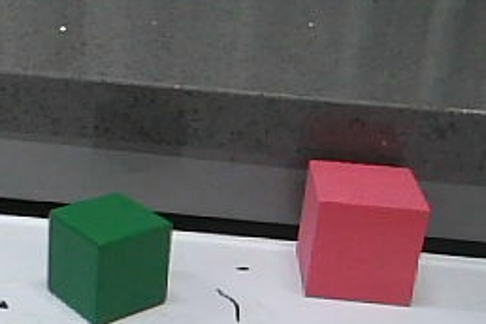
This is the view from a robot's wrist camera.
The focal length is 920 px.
**To crop the green cube at (108,245) out of this picture while leaving the pink cube at (362,226) in, which edge, right or left, should the crop come from?**
left

**If the aim is to nudge the green cube at (108,245) so it ends up nearer the pink cube at (362,226), should the gripper contact the green cube at (108,245) on its right or left side from the camera's perspective?**
left

